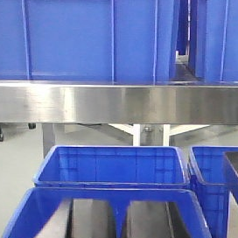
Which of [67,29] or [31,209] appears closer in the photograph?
[67,29]

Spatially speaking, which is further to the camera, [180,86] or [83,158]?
[83,158]

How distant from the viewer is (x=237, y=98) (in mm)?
636

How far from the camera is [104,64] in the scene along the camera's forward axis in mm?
685

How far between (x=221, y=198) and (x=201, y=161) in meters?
0.353

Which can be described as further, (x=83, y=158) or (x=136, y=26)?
(x=83, y=158)

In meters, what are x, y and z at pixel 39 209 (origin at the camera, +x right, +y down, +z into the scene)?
(-0.204, 0.231, 1.093)

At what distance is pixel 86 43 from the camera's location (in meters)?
0.678

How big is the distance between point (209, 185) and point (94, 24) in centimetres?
64.9

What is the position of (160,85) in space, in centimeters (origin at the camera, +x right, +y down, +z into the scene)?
(6.2, -5.0, 64.7)

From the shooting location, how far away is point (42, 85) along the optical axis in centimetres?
63.1

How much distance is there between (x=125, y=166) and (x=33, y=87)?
2.783ft

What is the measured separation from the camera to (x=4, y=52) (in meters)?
0.690

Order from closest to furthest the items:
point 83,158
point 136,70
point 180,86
1. point 180,86
2. point 136,70
3. point 83,158

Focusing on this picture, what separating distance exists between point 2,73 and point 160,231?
0.640m

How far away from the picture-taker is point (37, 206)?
3.573ft

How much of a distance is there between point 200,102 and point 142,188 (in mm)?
562

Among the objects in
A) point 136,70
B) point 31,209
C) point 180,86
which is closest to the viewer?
point 180,86

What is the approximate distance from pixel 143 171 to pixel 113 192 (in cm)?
33.4

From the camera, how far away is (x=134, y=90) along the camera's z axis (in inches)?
25.03

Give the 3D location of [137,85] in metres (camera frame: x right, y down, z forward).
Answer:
(0.028, -0.050, 0.647)

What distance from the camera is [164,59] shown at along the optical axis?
0.681 metres

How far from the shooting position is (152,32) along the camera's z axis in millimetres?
667
